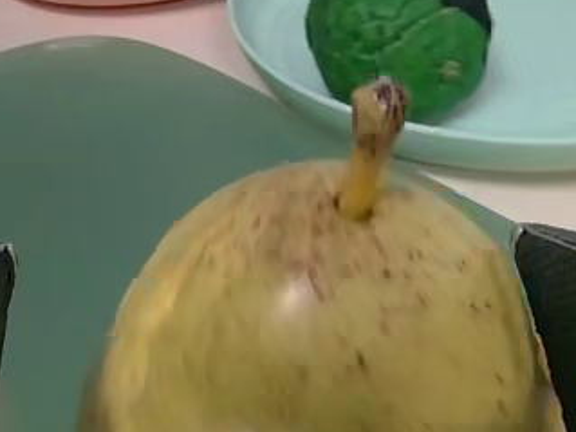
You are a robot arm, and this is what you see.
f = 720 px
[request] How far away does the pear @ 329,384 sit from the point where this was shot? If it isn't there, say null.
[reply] 0.077m or so.
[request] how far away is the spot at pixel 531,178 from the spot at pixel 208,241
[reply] I get 0.157m.
